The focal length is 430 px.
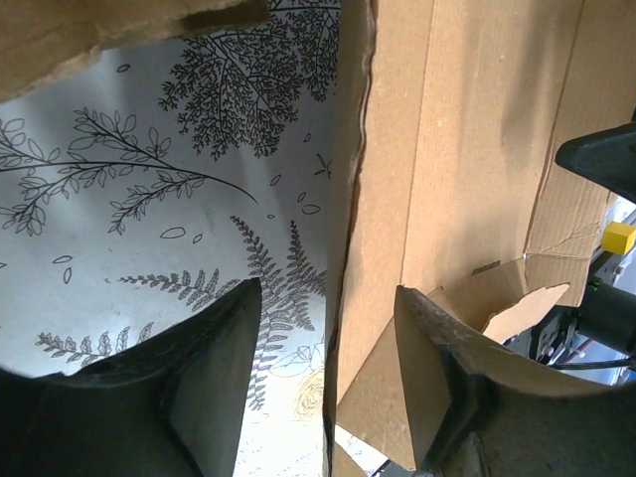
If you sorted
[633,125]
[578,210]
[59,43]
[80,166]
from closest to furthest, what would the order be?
[59,43] < [80,166] < [633,125] < [578,210]

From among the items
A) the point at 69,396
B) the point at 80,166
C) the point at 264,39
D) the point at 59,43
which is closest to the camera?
the point at 69,396

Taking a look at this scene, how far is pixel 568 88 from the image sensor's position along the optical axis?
0.27 metres

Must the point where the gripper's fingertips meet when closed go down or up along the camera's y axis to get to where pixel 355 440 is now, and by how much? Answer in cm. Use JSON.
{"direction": "down", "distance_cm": 10.8}

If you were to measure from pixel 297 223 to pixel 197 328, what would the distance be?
0.291 ft

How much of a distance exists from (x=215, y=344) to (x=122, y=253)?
6.3cm

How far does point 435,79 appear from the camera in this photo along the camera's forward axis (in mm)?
196

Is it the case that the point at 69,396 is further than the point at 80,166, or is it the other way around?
the point at 80,166

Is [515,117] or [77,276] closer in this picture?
[77,276]

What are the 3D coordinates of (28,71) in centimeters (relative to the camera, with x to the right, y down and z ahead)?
(-4.2, -2.4, 6.4)

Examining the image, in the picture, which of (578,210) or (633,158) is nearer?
(633,158)

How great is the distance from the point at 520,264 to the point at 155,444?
302 millimetres

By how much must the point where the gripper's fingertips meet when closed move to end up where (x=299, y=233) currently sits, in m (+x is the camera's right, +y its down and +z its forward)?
(-0.012, -0.023, 0.036)

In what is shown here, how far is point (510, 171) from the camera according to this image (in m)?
0.27

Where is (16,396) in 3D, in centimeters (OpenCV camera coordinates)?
(-2.8, 1.5, 4.1)

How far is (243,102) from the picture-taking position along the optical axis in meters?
0.15

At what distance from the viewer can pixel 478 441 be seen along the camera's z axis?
69mm

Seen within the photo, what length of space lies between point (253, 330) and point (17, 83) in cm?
9.6

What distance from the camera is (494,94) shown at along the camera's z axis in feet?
0.76

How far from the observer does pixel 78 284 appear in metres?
0.14

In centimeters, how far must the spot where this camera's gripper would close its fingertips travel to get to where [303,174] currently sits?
5.5

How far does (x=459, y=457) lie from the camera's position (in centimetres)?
8.0

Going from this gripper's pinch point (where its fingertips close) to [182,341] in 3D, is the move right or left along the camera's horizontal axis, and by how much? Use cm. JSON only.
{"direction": "left", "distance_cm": 3.4}

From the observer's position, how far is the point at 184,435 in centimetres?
7.8

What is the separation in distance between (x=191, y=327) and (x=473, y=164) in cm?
19.7

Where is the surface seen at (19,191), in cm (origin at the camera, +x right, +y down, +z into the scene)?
(-8.1, -1.3, 11.8)

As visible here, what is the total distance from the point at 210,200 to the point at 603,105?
25.2 cm
